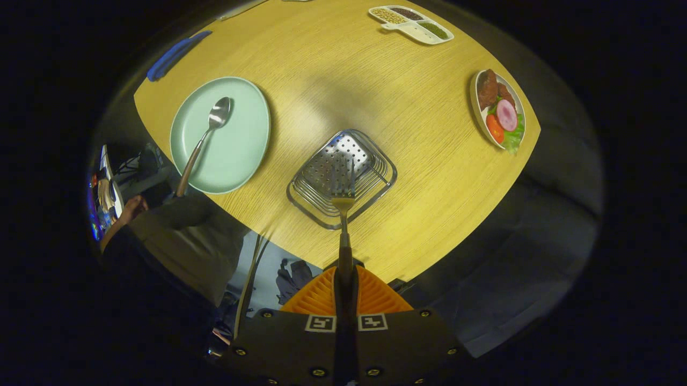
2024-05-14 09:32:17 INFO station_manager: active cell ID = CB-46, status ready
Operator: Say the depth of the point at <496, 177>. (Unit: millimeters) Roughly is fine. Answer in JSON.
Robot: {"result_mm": 289}
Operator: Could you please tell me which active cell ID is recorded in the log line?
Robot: The active cell ID recorded in the log line is CB-46.
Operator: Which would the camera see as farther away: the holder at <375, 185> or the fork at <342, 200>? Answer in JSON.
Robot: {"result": "holder"}
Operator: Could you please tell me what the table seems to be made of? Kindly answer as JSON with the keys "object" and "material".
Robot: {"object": "table", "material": "wood or wood-look laminate"}
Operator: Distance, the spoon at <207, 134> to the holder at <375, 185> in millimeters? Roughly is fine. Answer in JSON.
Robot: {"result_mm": 300}
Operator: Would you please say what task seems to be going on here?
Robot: A gripper seems to be handling a fork over a metal tray or basket, perhaps to set or clear the table.
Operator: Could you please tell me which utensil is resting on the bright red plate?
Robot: The plate is actually pale green rather than bright red, and a spoon is resting on it.
